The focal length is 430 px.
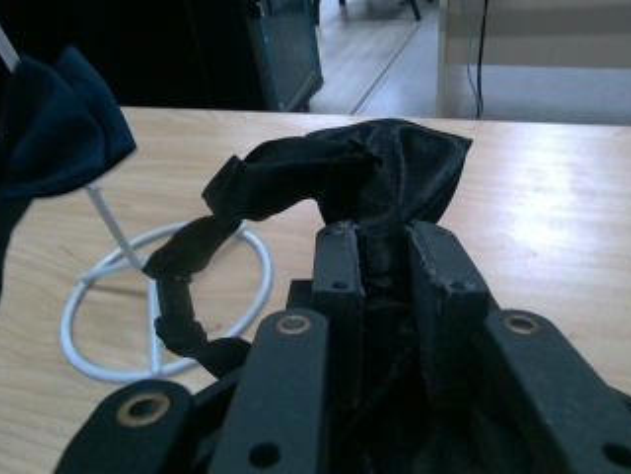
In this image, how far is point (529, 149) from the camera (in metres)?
0.356

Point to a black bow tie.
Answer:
(379, 178)

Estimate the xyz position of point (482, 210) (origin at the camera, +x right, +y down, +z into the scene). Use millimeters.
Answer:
(122, -19, 305)

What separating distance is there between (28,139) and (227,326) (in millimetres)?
149

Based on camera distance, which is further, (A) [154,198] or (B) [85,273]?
(A) [154,198]

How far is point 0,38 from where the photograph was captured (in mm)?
190

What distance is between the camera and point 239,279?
292 millimetres

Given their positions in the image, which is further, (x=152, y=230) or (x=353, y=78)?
(x=353, y=78)

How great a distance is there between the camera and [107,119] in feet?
0.481

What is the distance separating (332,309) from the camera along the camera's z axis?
0.255ft

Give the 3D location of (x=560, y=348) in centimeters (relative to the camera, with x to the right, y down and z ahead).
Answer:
(3.7, 1.7, 6.2)

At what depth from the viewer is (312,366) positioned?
61mm

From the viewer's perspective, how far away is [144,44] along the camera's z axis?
1.323m

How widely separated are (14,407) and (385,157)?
0.248 m

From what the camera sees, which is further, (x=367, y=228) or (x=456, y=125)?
(x=456, y=125)

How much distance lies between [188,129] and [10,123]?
35.4 centimetres

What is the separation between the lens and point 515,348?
0.063 metres

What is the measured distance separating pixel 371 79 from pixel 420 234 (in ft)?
7.235
